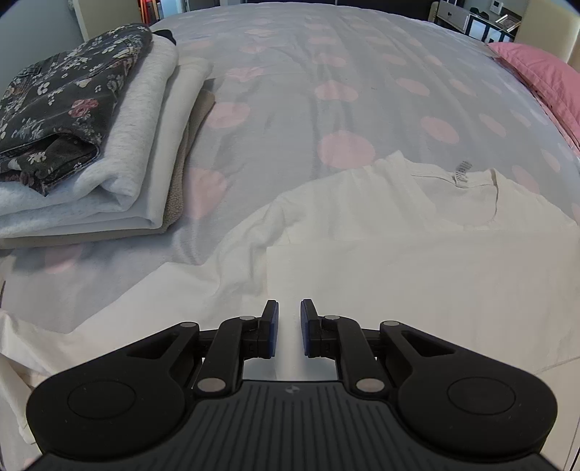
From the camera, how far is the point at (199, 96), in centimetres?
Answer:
Approximately 32.5cm.
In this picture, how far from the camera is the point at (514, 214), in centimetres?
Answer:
Approximately 26.6cm.
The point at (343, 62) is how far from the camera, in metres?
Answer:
Approximately 0.458m.
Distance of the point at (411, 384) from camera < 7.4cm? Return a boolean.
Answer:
True
